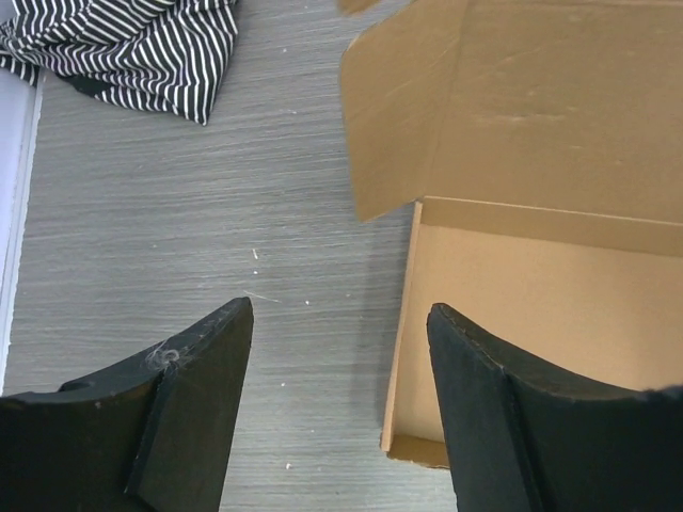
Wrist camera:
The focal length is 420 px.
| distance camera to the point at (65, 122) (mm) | 438 |
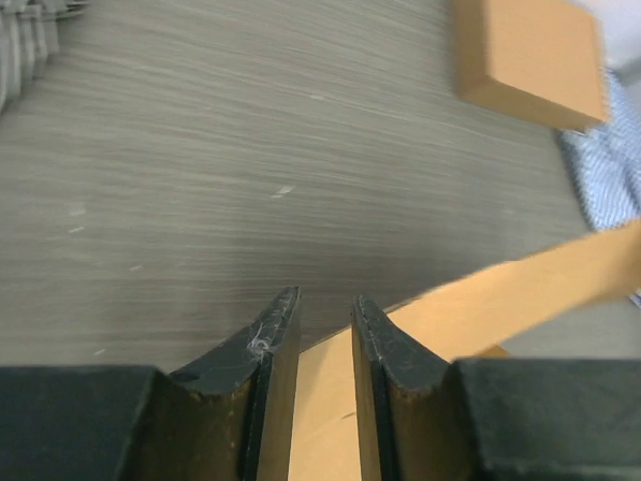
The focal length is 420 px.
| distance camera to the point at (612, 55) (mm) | 794 |
